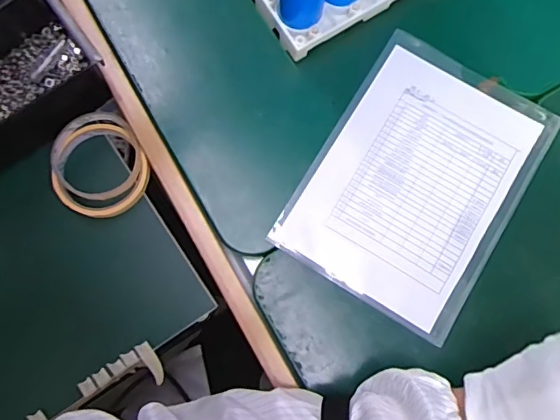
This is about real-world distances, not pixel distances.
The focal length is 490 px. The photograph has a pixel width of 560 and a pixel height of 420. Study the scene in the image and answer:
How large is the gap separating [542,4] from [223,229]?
0.377 meters

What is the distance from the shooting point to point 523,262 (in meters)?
0.430

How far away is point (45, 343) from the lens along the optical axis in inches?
20.31

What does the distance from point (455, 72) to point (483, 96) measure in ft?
0.107

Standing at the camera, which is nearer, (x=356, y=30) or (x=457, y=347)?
(x=457, y=347)

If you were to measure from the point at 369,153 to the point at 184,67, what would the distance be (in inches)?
7.32

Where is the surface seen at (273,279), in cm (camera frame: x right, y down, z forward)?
(-0.6, 5.8, 41.3)

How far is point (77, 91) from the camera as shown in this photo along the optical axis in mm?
442

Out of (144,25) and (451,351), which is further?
(144,25)

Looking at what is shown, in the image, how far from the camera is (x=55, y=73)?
0.464m

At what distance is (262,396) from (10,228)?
0.282 meters

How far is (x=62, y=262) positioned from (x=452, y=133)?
0.391m

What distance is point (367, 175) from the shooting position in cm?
43.6

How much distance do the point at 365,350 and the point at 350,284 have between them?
5.5 centimetres

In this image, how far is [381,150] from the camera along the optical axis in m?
0.440

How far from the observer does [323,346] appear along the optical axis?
408 mm

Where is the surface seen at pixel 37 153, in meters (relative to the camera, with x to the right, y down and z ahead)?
(-0.231, -0.054, 0.457)

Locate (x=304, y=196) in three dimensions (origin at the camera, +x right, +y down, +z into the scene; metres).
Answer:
(0.021, -0.011, 0.430)

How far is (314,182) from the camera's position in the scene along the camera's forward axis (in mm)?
433

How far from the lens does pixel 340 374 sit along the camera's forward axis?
0.407 m
